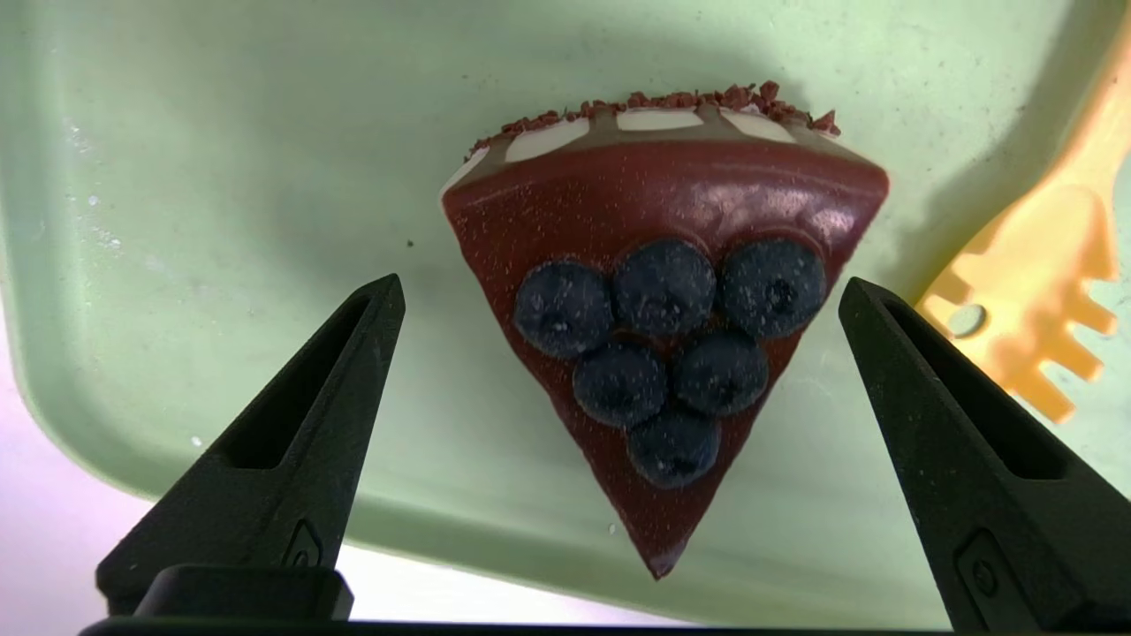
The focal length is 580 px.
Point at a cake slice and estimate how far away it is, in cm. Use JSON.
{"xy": [663, 310], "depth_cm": 8.7}
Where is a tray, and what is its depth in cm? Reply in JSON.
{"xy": [221, 176], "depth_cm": 13.3}
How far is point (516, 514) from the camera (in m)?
0.17
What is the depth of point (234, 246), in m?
0.14
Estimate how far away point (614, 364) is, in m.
0.09
